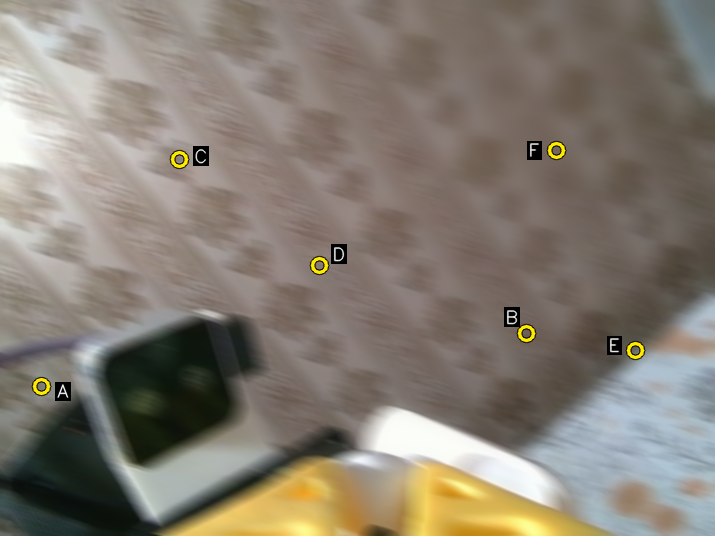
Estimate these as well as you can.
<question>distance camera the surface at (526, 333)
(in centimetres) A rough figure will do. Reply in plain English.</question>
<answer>The surface at (526, 333) has a depth from the camera of 70 centimetres.</answer>
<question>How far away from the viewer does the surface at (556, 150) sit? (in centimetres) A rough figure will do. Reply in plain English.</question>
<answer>The range from the camera to the surface at (556, 150) is 67 centimetres.</answer>
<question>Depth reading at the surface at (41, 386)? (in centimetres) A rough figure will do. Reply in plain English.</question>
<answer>From the lens, the surface at (41, 386) is about 60 centimetres away.</answer>
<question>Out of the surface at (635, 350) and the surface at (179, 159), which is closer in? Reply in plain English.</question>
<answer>Of the surface at (635, 350) and the surface at (179, 159), the lower depth value goes to the surface at (179, 159).</answer>
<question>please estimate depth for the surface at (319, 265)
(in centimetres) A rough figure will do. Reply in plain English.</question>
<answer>Relative to the camera, the surface at (319, 265) sits at a depth of 64 centimetres.</answer>
